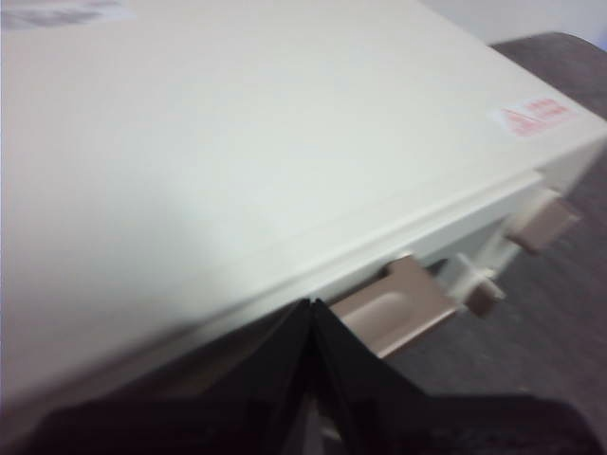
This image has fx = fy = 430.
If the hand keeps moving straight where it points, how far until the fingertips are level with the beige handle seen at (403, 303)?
Roughly 1.7 centimeters ahead of the tips.
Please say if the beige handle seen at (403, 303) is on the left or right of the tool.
It's right for the beige handle seen at (403, 303).
